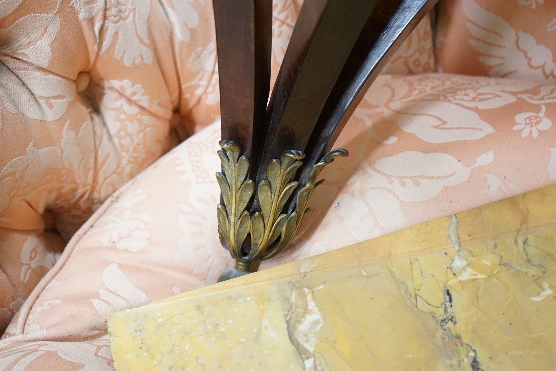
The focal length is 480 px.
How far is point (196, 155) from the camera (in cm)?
43.4
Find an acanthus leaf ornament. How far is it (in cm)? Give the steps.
Position in the image: (269, 201)
Edge pixels: (219, 280), (294, 150)
Size in pixels = sqrt((294 - 219)**2 + (280 - 150)**2) = 150 px
Actual size ~ 10.5 cm
Distance = focal length * actual size / size in pixels = 480 * 10.5 / 150 = 33.6 cm
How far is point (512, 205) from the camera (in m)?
0.34
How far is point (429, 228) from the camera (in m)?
0.34
